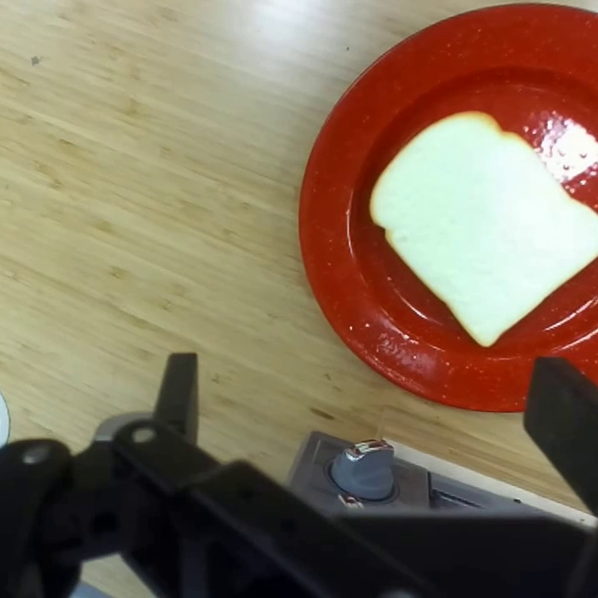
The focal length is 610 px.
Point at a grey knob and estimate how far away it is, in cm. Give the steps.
Location: (359, 472)
Endpoints: (330, 470), (391, 470)
Size in the image = 391 - 330 = 61 px
Physical size ≈ 3.5 cm
Distance from the camera = focal length × physical size / size in the image = 610 × 3.5 / 61 = 35.0 cm
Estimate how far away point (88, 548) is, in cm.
11.4
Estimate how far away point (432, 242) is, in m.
0.397
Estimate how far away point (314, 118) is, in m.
0.424
